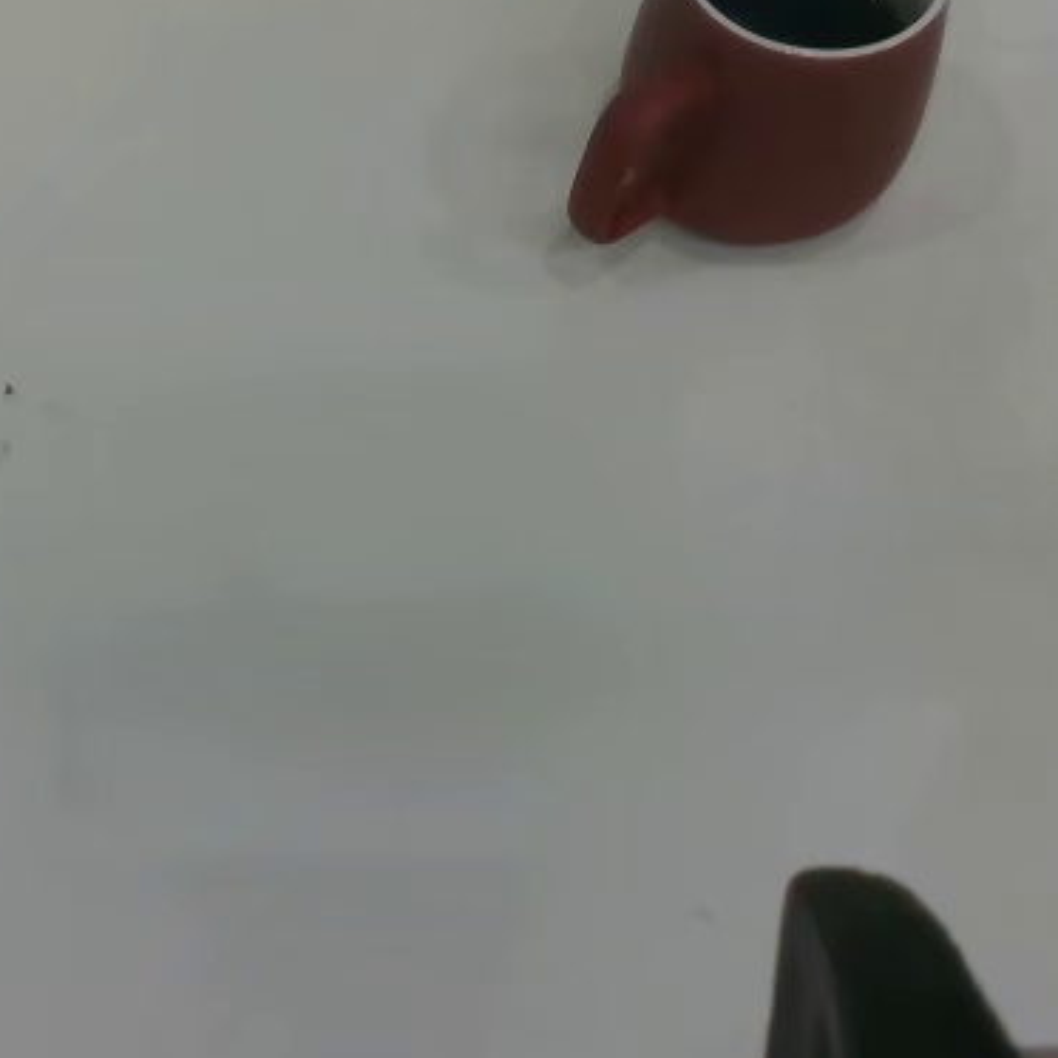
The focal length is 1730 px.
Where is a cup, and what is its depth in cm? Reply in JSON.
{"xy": [789, 78], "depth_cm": 49.6}
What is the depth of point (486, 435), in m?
0.55
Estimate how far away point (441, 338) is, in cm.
56.4
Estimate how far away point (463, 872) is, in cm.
48.6
